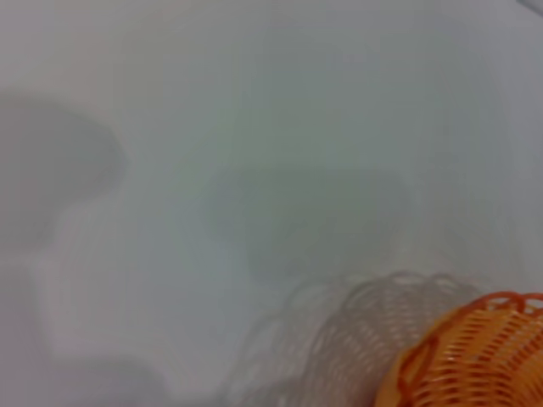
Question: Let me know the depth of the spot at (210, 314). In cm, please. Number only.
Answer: 19.5

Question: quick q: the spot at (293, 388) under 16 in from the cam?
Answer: yes

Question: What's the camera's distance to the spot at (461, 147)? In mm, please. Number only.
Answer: 322

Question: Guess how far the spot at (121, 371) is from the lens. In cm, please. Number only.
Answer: 17.2

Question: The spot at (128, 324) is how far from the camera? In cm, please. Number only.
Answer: 17.6

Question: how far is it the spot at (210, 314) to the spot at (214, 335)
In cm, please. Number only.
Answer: 0.8

